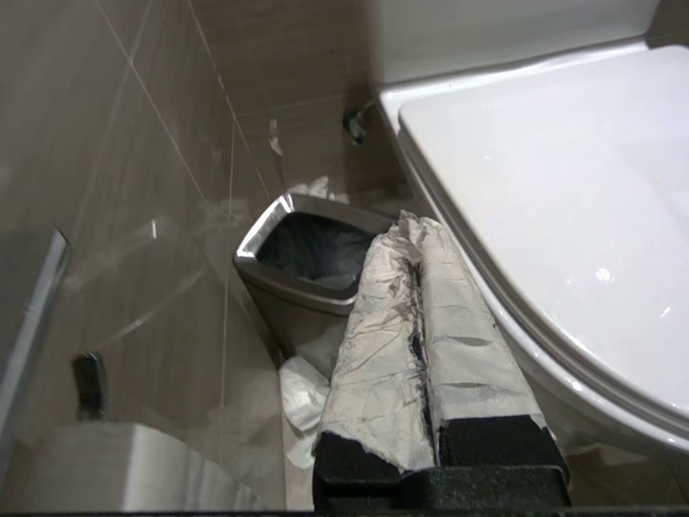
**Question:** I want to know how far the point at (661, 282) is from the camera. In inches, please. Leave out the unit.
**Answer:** 15.5

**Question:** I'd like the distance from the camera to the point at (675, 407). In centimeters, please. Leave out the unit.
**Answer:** 33.2

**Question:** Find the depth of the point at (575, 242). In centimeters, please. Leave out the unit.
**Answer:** 43.0

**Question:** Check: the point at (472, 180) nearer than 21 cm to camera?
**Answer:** No

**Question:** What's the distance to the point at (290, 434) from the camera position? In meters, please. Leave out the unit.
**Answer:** 0.797

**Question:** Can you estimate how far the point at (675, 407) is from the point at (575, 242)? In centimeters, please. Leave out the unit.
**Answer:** 16.3

